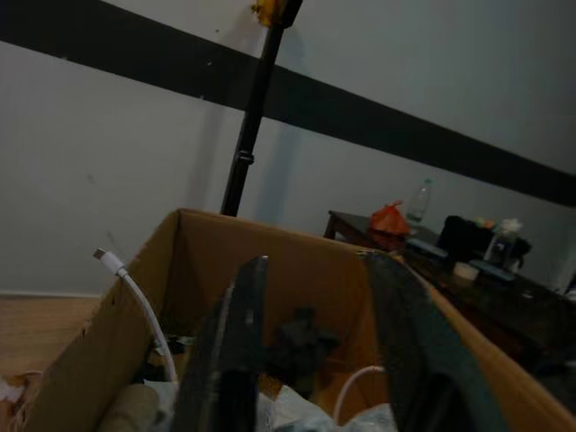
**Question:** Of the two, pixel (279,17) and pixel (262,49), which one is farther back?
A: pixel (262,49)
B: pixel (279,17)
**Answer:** A

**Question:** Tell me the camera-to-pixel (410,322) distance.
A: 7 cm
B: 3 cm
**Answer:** A

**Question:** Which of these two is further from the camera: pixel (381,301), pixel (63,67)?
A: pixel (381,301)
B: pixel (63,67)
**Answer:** B

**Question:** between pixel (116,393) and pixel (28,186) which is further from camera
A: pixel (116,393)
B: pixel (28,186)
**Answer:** B

